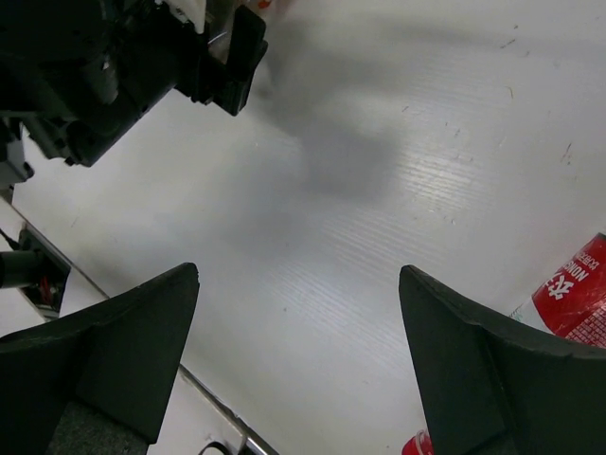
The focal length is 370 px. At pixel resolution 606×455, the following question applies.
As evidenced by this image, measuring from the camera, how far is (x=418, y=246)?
0.948ft

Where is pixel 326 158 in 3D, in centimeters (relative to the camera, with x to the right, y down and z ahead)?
(1.3, -5.9, 33.6)

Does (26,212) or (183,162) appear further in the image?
(26,212)

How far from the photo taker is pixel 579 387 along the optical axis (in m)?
0.048

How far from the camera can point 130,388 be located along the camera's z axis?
0.096 metres

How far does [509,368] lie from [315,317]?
0.285 meters

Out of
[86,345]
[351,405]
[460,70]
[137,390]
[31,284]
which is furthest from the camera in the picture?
[31,284]

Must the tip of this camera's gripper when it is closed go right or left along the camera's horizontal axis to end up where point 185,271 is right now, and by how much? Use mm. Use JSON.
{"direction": "left", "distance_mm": 40}

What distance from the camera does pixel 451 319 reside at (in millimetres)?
92

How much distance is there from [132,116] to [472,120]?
0.779ft

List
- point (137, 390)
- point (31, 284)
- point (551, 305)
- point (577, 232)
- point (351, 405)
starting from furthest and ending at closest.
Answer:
point (31, 284) > point (351, 405) > point (577, 232) > point (551, 305) > point (137, 390)

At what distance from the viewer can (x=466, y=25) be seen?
0.271 metres

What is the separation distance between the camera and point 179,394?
1.447 ft

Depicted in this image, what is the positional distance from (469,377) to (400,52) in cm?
28.0

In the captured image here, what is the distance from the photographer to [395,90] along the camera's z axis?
0.986ft

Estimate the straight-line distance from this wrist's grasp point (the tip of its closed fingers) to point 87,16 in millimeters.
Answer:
148

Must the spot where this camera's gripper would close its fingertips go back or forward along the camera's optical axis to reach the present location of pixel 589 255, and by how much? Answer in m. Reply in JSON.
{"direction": "forward", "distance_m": 0.045}

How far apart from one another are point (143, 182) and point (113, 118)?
0.277 m

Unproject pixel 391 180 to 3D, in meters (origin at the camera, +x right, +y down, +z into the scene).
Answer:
(0.065, -0.036, 0.302)

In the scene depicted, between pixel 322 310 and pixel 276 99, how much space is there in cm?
20.9

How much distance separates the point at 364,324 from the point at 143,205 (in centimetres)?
34.0

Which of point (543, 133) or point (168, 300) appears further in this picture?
point (543, 133)

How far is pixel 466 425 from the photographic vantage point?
8.3 centimetres

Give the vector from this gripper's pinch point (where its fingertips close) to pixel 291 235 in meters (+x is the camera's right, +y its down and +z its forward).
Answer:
(-0.014, -0.009, 0.208)

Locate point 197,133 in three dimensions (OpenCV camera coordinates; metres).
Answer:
(-0.133, -0.107, 0.432)

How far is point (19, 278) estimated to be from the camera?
604 mm

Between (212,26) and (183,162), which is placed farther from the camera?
(183,162)
